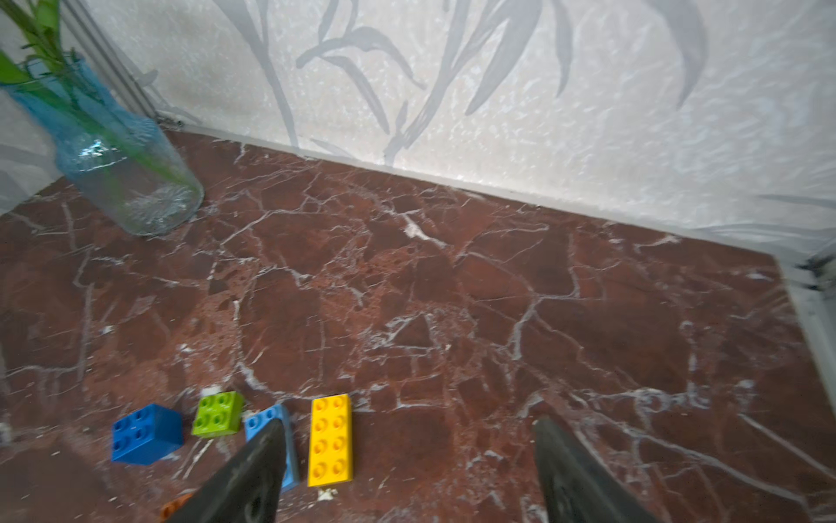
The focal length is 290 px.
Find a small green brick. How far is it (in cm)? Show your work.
Position in the image: (219, 409)
Edges: (197, 412), (240, 417)
Apparent size = sqrt((240 - 197)^2 + (417 - 412)^2) = 43 px
Actual size ≈ 3.9 cm
Depth = focal length * actual size / apparent size = 290 * 3.9 / 43 = 26.3 cm
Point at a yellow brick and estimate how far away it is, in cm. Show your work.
Position in the image: (329, 463)
Edges: (310, 440), (351, 440)
Apparent size = 351 - 310 = 41 px
Actual size ≈ 3.7 cm
Depth = focal length * actual size / apparent size = 290 * 3.7 / 41 = 26.2 cm
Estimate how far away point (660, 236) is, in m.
0.385
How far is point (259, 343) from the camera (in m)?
0.334
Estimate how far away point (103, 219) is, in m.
0.470
